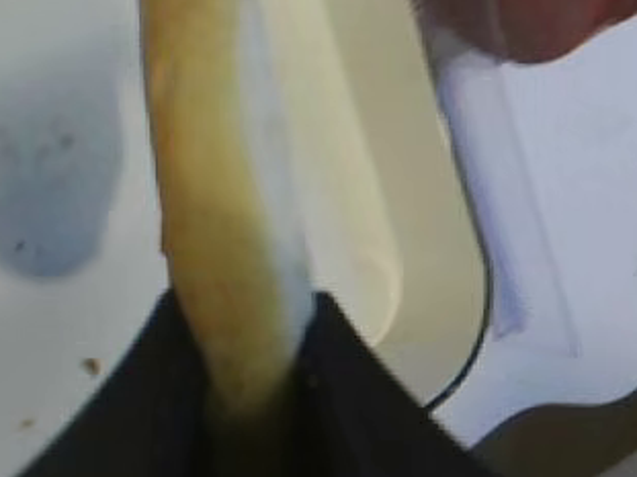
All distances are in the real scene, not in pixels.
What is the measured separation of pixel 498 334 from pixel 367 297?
0.122 feet

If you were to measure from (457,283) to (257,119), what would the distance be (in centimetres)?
18.0

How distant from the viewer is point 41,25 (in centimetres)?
21.6

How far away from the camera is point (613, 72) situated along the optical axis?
1.118ft

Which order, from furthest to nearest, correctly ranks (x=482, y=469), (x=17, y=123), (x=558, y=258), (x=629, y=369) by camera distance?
1. (x=629, y=369)
2. (x=558, y=258)
3. (x=17, y=123)
4. (x=482, y=469)

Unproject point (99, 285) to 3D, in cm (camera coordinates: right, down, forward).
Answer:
(-5.1, 1.1, 23.2)

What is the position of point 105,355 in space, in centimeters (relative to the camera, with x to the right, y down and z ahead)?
(-5.0, 2.7, 23.6)

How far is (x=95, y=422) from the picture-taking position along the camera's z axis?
0.087 meters

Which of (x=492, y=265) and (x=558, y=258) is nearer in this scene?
(x=492, y=265)

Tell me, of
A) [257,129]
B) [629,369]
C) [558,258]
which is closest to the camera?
[257,129]

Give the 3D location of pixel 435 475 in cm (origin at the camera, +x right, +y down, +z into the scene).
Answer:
(0.9, 1.8, 8.0)

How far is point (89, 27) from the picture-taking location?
0.731 feet

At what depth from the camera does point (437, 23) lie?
0.838 feet

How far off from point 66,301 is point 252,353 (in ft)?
0.439

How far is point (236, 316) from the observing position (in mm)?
103

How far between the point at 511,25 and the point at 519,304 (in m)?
0.077

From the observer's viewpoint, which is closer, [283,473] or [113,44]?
[283,473]

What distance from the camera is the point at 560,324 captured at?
29.3 centimetres

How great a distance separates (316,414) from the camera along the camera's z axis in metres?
0.093

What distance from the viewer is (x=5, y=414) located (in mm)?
222

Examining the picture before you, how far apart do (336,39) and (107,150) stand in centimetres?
7.2

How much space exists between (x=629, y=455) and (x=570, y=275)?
0.370ft
